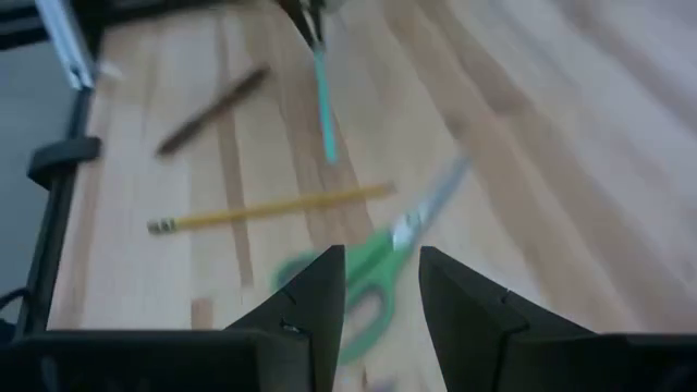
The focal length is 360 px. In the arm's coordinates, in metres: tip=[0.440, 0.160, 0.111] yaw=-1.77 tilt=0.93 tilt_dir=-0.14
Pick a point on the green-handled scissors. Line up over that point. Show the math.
Green-handled scissors: at (376, 259)
Going straight down, the gripper lands at: (382, 339)
Gap right in the picture ~ -0.002 m
Gap up in the picture ~ 0.051 m
Picture right, in the arm's axes = (cos(yaw), sin(yaw)) = (cos(-1.77), sin(-1.77)) = (-0.198, -0.980)
Picture up, in the arm's axes = (-sin(yaw), cos(yaw)) = (0.980, -0.198)
Move = gap right * picture right + gap up * picture up = -0.002 * (-0.198, -0.980) + 0.051 * (0.980, -0.198) = (0.050, -0.008) m
New position = tip + move = (0.440, 0.160) + (0.050, -0.008) = (0.490, 0.152) m
Length of the move = sqrt(0.050**2 + (-0.008)**2) = 0.051 m
Lined up before the move (within 0.02 m)? 0.051 >= 0.02, so no
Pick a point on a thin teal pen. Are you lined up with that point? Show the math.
Thin teal pen: at (322, 90)
Going straight down, the gripper lands at: (382, 339)
Gap right in the picture ~ -0.047 m
Gap up in the picture ~ 0.225 m
Picture right, in the arm's axes = (cos(yaw), sin(yaw)) = (cos(-1.77), sin(-1.77)) = (-0.198, -0.980)
Picture up, in the arm's axes = (-sin(yaw), cos(yaw)) = (0.980, -0.198)
Move = gap right * picture right + gap up * picture up = -0.047 * (-0.198, -0.980) + 0.225 * (0.980, -0.198) = (0.230, 0.002) m
New position = tip + move = (0.440, 0.160) + (0.230, 0.002) = (0.670, 0.162) m
Length of the move = sqrt(0.230**2 + 0.002**2) = 0.230 m
Lined up (within 0.02 m)? 0.230 >= 0.02, so no
